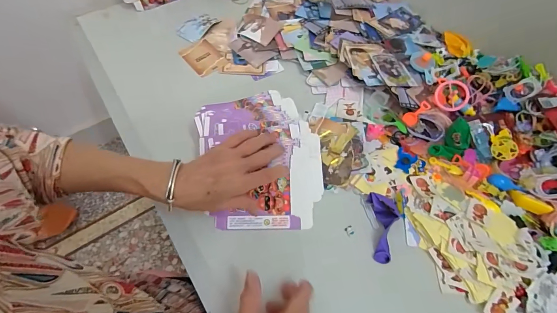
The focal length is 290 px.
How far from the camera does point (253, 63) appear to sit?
1.816ft

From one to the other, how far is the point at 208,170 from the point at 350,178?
8.30 inches

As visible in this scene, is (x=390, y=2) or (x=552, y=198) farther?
(x=390, y=2)

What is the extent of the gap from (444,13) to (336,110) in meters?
0.362

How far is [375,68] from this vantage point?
1.673 ft

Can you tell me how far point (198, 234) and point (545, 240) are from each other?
456 millimetres

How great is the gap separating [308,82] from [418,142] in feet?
0.702

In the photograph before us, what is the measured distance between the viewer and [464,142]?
1.496ft

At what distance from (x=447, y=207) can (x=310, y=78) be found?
30.7cm

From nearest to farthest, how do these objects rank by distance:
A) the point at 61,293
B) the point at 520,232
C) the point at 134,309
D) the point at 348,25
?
1. the point at 61,293
2. the point at 134,309
3. the point at 520,232
4. the point at 348,25

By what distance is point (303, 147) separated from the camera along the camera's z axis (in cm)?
43.1

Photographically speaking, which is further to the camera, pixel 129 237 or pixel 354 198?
pixel 129 237

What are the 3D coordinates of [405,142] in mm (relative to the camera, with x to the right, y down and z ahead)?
(202, -23, 464)

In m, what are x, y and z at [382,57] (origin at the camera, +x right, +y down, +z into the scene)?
(0.189, -0.179, 0.529)

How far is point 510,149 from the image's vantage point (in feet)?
1.427

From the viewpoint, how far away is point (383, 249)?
0.379 meters

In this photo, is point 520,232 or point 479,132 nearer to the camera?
point 520,232

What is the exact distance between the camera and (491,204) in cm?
41.0

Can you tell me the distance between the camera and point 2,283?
18.0cm

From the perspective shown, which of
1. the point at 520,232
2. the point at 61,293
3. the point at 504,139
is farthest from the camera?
the point at 504,139

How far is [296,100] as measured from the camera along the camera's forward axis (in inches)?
20.39

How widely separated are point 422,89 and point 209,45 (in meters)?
0.403

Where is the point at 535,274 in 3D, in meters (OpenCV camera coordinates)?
(0.311, 0.144, 0.353)
